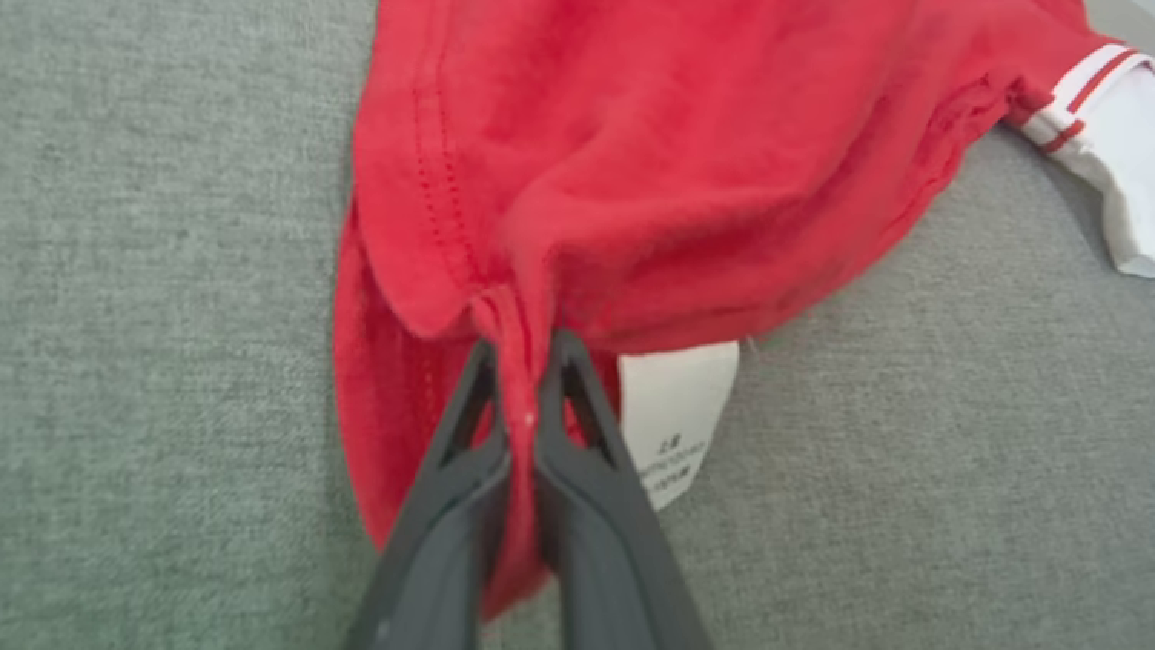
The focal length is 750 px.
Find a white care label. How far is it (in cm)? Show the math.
Location: (675, 426)
Opposite edges: (678, 352), (682, 493)
Apparent span = √((682 − 678)² + (493 − 352)²) = 141 px
True span ≈ 2.5 cm
Depth = focal length × true span / apparent span = 750 × 2.5 / 141 = 13.3 cm
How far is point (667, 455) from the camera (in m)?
0.12
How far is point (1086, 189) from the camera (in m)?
0.24
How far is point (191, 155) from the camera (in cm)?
13.0
